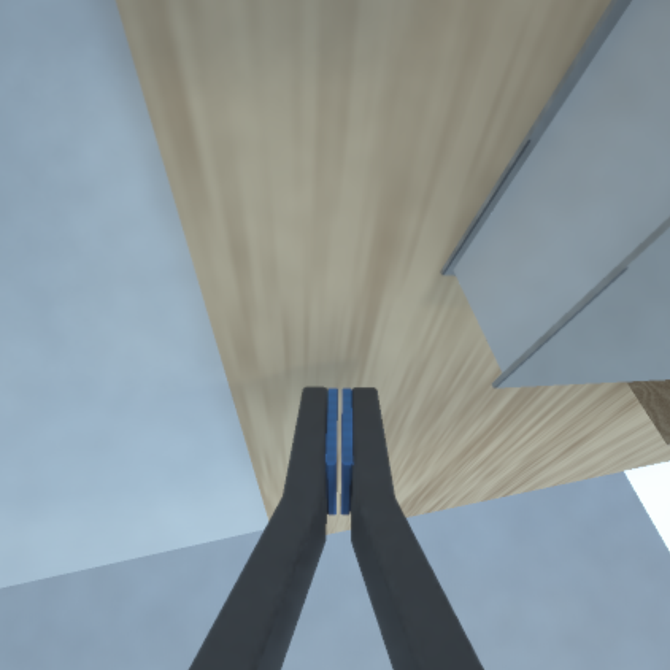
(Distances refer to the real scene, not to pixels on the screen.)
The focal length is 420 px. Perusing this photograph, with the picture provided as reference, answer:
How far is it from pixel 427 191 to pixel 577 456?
254 mm

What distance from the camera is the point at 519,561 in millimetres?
470

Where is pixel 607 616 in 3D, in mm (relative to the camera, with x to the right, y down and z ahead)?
(304, 314, 436)

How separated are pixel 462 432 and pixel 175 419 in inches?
4.60

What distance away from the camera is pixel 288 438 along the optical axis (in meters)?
0.144

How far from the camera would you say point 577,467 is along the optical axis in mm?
289

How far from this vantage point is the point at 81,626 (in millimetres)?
435

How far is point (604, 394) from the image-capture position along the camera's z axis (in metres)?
0.175

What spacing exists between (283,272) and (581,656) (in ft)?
1.833

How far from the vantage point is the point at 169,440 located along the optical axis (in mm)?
130

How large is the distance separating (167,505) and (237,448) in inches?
2.42

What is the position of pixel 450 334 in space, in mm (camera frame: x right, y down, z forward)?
(30, 0, 111)

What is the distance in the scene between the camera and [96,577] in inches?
18.28

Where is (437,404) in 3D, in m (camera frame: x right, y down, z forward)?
(0.036, 0.025, 0.146)

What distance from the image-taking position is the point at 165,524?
20.1cm

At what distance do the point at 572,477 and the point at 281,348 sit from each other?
0.311 meters

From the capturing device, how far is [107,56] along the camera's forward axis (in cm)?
5.2
